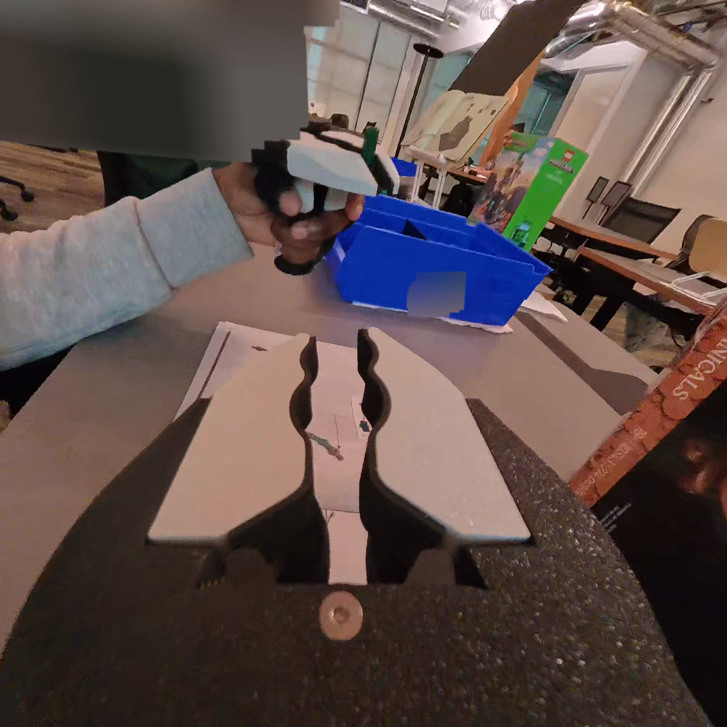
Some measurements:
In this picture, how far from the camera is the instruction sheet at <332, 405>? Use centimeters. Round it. 30 centimeters
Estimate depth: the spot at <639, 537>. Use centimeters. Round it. 24 centimeters
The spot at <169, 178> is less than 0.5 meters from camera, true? no
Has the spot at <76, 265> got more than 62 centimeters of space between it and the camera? no
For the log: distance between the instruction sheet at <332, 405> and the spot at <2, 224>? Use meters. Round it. 2.58 meters
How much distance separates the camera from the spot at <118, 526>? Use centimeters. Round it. 6 centimeters
